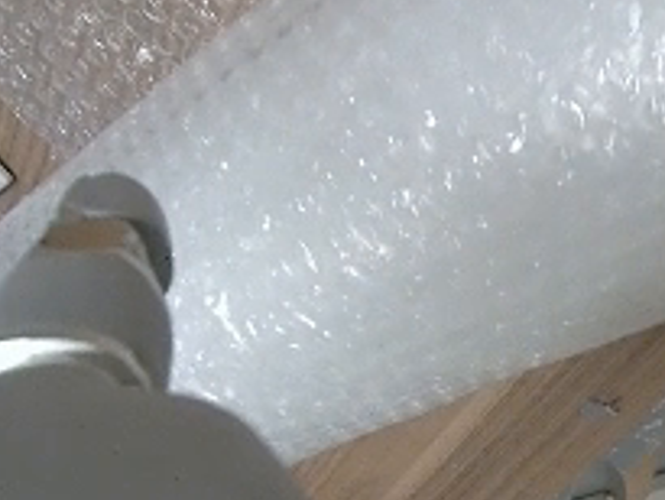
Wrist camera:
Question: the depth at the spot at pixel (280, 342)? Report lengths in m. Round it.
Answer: 0.22 m

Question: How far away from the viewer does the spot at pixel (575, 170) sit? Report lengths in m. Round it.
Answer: 0.16 m

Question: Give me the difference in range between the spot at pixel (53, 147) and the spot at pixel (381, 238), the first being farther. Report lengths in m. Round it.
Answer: 0.18 m

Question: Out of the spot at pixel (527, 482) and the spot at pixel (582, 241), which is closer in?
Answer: The spot at pixel (582, 241)

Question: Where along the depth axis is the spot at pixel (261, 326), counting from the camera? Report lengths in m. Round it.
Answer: 0.22 m

